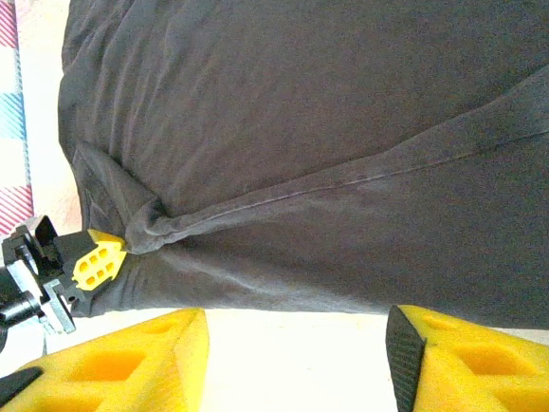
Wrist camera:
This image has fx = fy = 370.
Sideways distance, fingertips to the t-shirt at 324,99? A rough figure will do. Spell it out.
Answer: Twenty-one millimetres right
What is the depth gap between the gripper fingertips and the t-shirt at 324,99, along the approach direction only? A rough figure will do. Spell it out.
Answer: One hundred ninety millimetres
